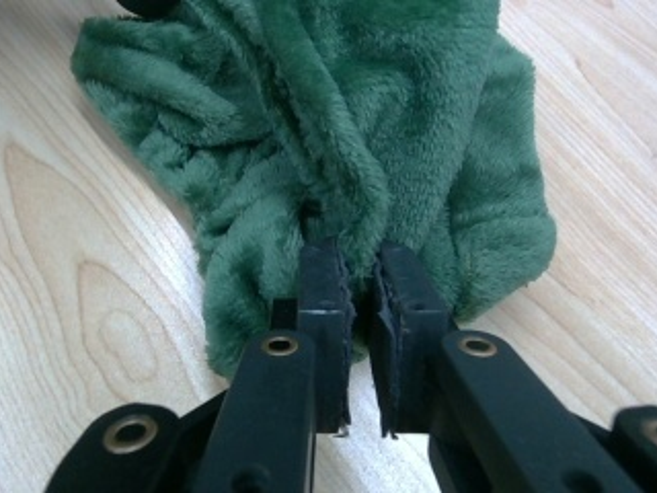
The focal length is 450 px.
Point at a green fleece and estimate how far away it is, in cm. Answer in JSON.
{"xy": [327, 118], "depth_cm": 9.7}
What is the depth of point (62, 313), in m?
0.136
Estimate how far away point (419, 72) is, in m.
0.099
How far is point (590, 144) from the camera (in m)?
0.189
